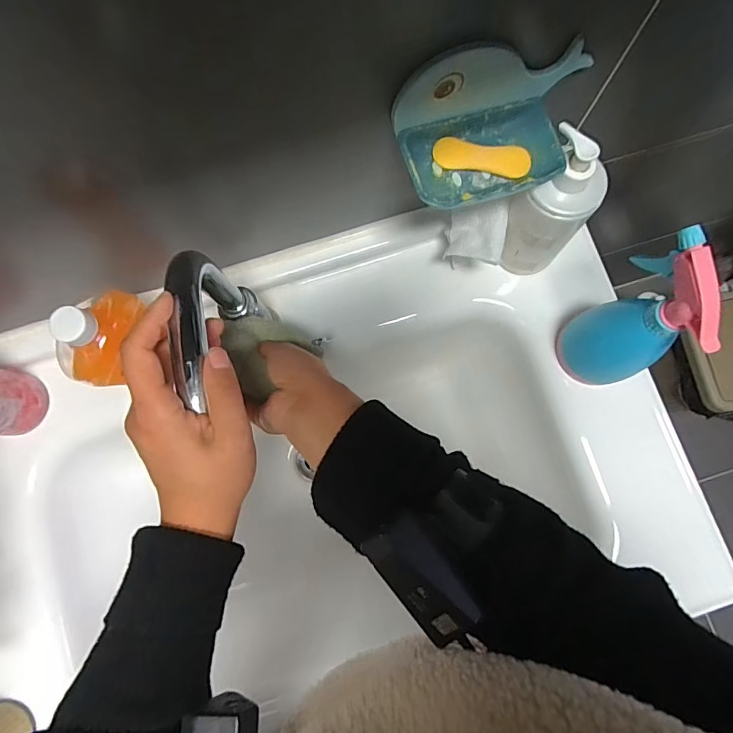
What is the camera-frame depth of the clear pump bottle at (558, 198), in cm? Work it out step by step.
Opposite edges: (594, 141), (508, 272)
Real size across the view ≈ 15.4 cm
Apparent size = √((594 - 508)² + (272 - 141)²) = 157 px
Focal length ≈ 450 px
Depth = focal length × real size / apparent size = 450 × 15.4 / 157 = 44.1 cm
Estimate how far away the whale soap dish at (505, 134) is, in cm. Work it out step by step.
Opposite edges: (582, 38), (424, 203)
Real size across the view ≈ 17.9 cm
Apparent size = √((582 - 424)² + (203 - 38)²) = 228 px
Depth = focal length × real size / apparent size = 450 × 17.9 / 228 = 35.3 cm
